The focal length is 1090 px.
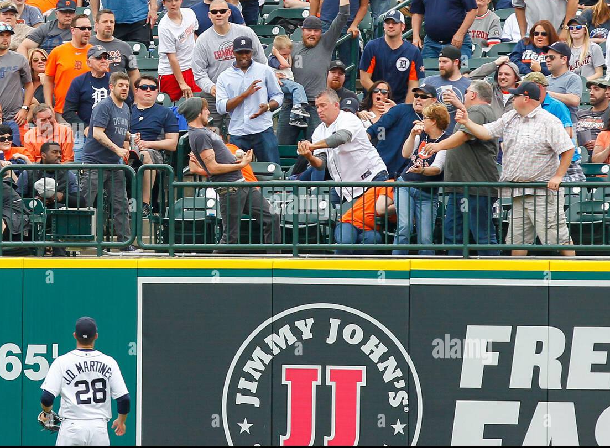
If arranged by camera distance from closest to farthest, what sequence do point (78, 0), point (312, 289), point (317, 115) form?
1. point (312, 289)
2. point (317, 115)
3. point (78, 0)

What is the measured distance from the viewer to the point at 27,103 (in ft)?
42.1

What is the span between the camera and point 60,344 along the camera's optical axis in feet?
28.9

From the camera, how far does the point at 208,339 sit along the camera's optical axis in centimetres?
886

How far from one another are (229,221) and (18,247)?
1769 mm

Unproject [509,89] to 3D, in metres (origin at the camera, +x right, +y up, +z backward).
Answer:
(1.99, 1.31, -10.59)

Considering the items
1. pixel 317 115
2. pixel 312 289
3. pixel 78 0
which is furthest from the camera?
pixel 78 0

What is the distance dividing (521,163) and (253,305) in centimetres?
248

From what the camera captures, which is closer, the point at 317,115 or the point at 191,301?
the point at 191,301

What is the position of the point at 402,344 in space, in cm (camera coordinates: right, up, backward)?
(79, -98, -877)

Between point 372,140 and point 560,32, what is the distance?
4273 millimetres

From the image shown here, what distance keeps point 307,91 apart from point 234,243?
13.6ft

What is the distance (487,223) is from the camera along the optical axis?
29.1ft

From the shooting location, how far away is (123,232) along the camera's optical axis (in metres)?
9.03

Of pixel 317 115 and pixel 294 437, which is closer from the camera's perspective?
pixel 294 437

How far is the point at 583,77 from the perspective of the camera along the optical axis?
42.1 feet

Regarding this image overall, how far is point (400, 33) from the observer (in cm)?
1257

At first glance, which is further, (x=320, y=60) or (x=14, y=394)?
(x=320, y=60)

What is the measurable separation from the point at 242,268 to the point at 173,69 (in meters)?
4.81

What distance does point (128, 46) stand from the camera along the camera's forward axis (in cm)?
1271

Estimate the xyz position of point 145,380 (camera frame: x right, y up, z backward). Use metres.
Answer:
(-1.30, -1.28, -8.85)

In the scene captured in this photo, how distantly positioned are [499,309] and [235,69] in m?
4.46

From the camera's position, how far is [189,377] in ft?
29.1
